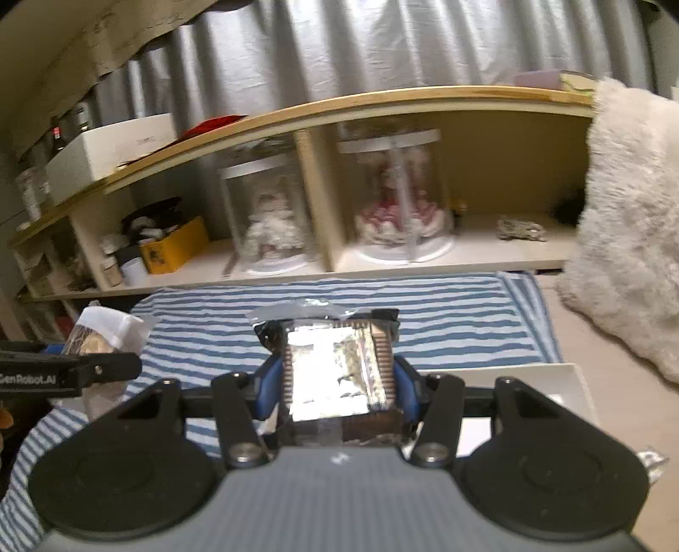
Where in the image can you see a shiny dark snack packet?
[335,373]

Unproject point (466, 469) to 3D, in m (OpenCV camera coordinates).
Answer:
(0.024, 0.035, 0.050)

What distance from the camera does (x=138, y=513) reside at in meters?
0.034

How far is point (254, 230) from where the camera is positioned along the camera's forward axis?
57.4 centimetres

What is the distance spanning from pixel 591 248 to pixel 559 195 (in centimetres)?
37.2

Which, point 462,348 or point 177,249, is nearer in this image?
point 462,348

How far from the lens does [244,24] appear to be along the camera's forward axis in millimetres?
581

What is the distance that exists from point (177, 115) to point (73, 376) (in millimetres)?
909

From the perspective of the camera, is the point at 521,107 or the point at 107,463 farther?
the point at 521,107

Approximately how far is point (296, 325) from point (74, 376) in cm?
10.9

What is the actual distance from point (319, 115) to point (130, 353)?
0.402 meters

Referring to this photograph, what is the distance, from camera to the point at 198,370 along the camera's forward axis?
0.413m

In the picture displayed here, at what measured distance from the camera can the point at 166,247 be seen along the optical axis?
686mm

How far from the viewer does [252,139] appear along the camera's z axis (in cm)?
44.8

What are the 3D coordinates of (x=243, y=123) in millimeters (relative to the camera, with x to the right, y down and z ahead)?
(-148, -258, 429)

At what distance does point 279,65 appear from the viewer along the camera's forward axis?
2.093 ft

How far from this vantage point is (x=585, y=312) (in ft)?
1.181

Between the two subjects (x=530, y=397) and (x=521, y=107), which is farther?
(x=521, y=107)
